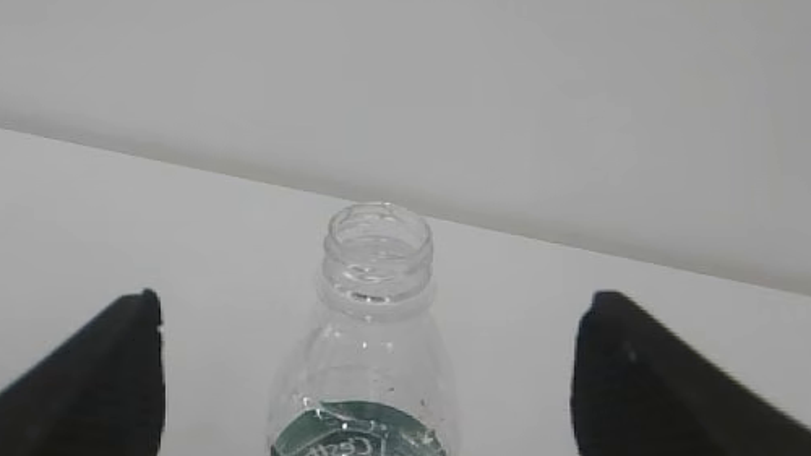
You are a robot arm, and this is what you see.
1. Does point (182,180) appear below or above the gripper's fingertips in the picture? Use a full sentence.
Point (182,180) appears above the gripper's fingertips in the picture.
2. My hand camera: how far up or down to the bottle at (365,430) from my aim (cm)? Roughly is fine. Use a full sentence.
In the wrist view, the vertical jog that puts the tool tip in line with the bottle at (365,430) is 10 centimetres down.
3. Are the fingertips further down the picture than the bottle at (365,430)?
No.
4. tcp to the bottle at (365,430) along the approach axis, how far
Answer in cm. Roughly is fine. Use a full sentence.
The axial distance from the jaws to the bottle at (365,430) is 8 centimetres.
